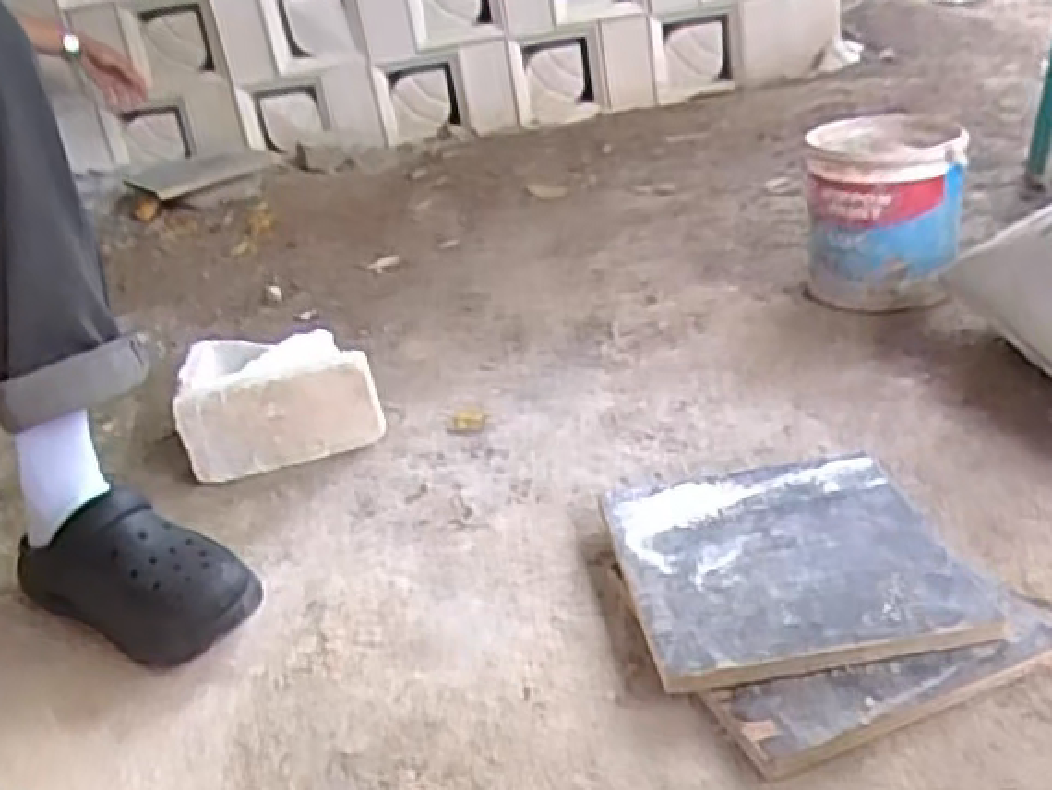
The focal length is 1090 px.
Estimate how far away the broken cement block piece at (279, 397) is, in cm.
114.2
